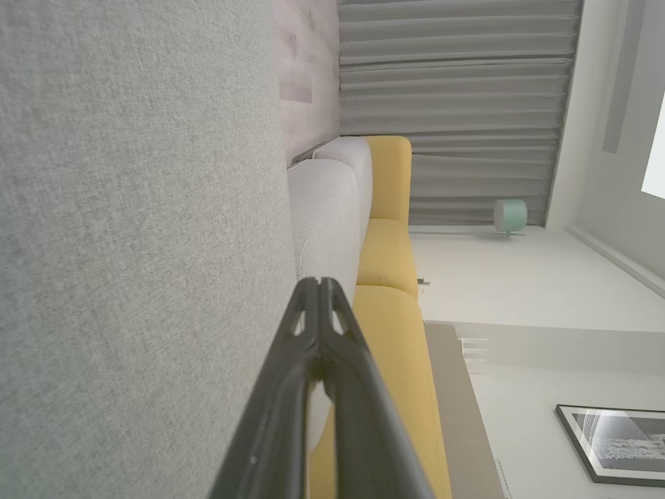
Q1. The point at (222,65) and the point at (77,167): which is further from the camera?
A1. The point at (222,65).

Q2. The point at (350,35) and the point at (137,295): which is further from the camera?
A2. The point at (350,35).

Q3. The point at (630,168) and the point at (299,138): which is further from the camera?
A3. The point at (630,168).

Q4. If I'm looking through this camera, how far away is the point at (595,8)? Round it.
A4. 281 centimeters.

